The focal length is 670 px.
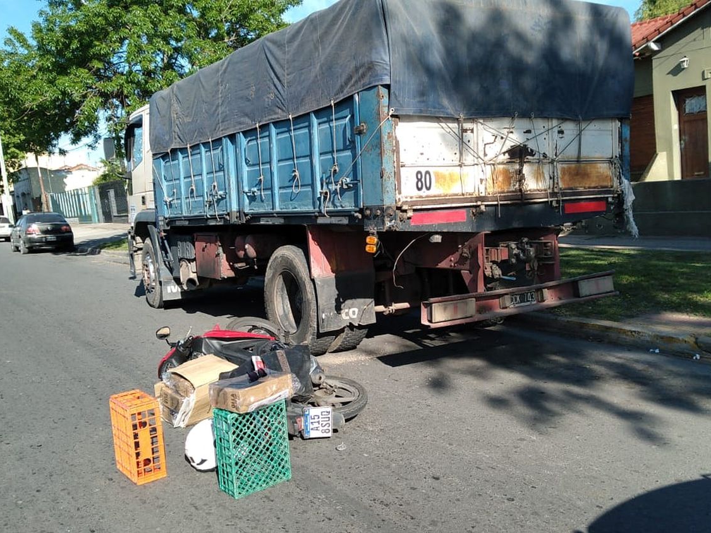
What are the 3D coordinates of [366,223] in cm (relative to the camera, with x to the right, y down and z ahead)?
(9, -36, 574)

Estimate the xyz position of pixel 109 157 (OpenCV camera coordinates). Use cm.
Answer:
(-406, -180, 1125)

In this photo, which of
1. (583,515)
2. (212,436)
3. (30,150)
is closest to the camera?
(583,515)

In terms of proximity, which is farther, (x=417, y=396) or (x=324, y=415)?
(x=417, y=396)

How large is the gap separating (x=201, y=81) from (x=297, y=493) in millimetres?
6242

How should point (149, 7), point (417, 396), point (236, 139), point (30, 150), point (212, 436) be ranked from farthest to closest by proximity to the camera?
point (30, 150) > point (149, 7) > point (236, 139) > point (417, 396) > point (212, 436)

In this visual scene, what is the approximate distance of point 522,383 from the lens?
5.91 m

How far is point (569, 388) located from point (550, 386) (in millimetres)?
157

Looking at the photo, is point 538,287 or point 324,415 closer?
point 324,415

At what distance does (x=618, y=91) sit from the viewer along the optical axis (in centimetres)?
681

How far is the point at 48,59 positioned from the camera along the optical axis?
60.2 feet

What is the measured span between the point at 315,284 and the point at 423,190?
1.71 meters

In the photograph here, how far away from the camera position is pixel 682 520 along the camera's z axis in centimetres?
345

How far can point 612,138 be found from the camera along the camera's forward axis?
271 inches

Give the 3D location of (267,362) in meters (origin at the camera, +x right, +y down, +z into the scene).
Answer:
(-0.65, 0.70, 4.95)

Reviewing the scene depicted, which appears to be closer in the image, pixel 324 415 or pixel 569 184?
pixel 324 415

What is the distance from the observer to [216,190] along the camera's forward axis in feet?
28.4

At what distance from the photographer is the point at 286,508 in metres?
3.87

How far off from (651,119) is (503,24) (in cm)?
1242

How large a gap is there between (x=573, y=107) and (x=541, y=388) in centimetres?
276

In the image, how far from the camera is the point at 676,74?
50.9 ft

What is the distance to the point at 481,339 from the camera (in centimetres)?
758

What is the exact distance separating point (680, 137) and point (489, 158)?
39.6 ft
